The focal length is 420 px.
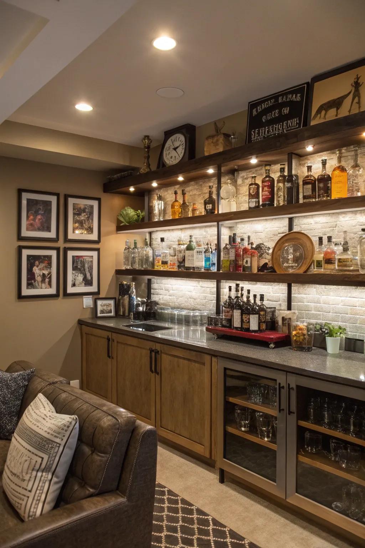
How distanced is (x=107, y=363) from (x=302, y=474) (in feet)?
7.21

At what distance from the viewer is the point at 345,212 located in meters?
2.88

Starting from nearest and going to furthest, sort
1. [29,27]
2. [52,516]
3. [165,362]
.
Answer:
[52,516] → [29,27] → [165,362]

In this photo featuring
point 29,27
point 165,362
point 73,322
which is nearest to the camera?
point 29,27

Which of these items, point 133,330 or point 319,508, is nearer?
point 319,508

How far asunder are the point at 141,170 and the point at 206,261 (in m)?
1.32

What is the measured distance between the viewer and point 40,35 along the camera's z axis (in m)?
2.00

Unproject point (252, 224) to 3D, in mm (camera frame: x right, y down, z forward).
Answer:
(594, -419, 3523)

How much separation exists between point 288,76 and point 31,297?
3030mm

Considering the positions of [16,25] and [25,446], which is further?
[16,25]

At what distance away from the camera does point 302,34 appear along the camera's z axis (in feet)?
7.75

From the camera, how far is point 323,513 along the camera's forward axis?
7.50 ft

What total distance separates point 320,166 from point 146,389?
226cm

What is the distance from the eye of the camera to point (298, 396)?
241cm

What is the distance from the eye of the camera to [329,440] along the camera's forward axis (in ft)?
7.67

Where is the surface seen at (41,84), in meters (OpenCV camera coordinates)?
(-0.87, -1.17, 2.57)

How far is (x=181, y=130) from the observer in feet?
12.8

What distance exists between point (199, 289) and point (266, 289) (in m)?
0.84

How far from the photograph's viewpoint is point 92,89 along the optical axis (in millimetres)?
3088

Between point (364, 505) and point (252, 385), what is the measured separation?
869 mm

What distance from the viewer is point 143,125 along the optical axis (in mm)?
3879

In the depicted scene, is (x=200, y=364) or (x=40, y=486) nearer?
(x=40, y=486)

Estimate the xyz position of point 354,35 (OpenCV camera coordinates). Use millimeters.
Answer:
(981, -1358, 2377)
